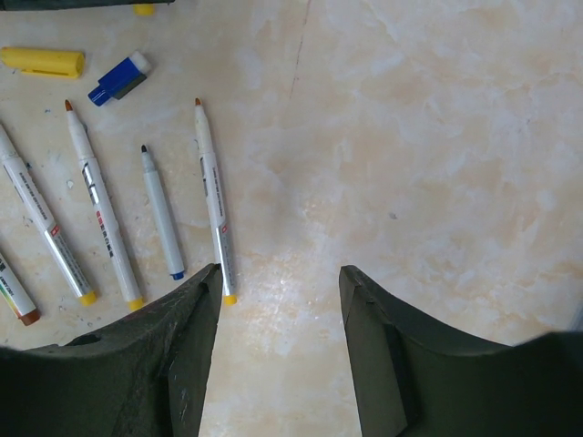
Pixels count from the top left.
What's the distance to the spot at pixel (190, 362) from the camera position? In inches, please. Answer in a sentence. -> The z-distance from the camera to the spot at pixel (190, 362) is 3.9 in.
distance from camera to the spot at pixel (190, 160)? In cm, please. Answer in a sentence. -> The depth of the spot at pixel (190, 160) is 22.8 cm.
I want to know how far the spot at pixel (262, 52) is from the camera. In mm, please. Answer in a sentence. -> From the viewpoint of this photo, the spot at pixel (262, 52) is 221 mm away.
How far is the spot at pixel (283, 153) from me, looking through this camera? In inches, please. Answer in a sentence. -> Relative to the camera, the spot at pixel (283, 153) sits at a depth of 9.2 in.
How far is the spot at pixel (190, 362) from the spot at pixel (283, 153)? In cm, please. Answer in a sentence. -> From the spot at pixel (190, 362) to the spot at pixel (283, 153) it is 16.0 cm.
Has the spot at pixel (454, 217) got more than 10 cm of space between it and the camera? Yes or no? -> yes
